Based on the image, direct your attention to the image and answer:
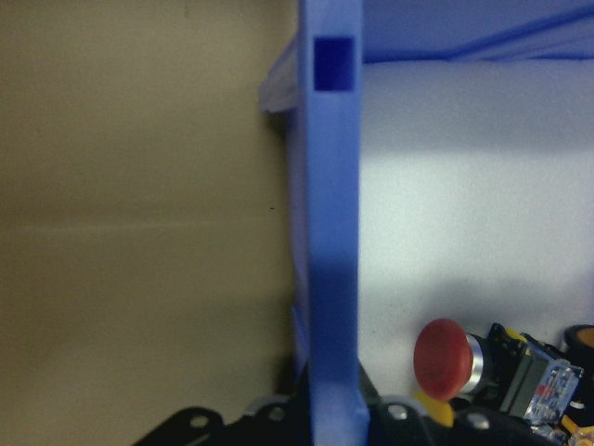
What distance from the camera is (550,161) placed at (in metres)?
0.246

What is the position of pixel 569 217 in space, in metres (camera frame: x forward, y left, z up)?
(0.257, -0.161, 0.003)

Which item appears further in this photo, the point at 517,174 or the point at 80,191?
the point at 517,174

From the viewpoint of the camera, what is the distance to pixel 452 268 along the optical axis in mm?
248

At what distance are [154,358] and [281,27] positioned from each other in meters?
0.179

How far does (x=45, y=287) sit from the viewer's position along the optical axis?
209mm

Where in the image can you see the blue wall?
(332, 232)

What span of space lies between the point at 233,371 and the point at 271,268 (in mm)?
62

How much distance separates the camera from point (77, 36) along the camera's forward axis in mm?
191

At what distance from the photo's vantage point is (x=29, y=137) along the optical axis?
19.6cm

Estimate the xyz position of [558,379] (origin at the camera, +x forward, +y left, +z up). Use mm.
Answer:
(221, -133, -81)

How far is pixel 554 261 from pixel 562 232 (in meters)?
0.018

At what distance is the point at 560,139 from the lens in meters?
0.244

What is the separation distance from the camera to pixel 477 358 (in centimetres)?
22.4

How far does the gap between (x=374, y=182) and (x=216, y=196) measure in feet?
0.269

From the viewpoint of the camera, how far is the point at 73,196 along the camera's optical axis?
20.4 centimetres

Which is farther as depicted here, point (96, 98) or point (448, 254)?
point (448, 254)
